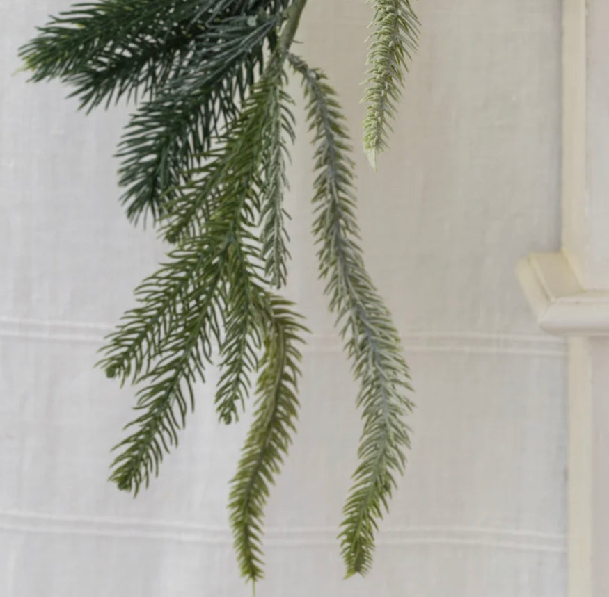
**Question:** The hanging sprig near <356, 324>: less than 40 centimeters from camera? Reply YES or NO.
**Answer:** NO

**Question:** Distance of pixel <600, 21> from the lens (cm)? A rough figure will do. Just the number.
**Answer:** 74

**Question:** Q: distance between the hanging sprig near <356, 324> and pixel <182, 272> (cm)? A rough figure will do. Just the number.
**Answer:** 10

